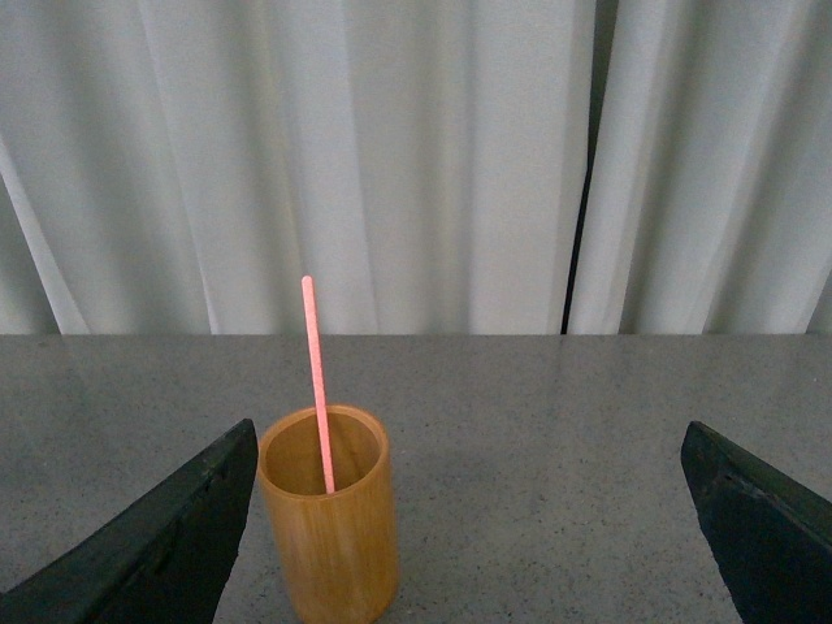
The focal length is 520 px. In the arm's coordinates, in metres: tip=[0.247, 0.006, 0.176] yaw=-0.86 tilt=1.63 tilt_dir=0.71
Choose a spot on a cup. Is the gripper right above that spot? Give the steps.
Cup: pixel (336, 538)
Going straight down, the gripper lands: below the image
Offset right in the image ≈ -0.058 m
Offset up in the image ≈ 0.120 m
Image right, in the arm's axes = (cos(yaw), sin(yaw)) = (cos(-0.86), sin(-0.86)) = (0.652, -0.758)
Image up, in the arm's axes = (-sin(yaw), cos(yaw)) = (0.758, 0.652)
Move = offset right × image right + offset up × image up = -0.058 × (0.652, -0.758) + 0.120 × (0.758, 0.652) = (0.053, 0.122) m
Target = tip + move = (0.247, 0.006) + (0.053, 0.122) = (0.300, 0.128) m
Length of the move = √(0.053² + 0.122²) = 0.133 m
Lined up (within 0.02 m)? 0.133 ≥ 0.02, so no
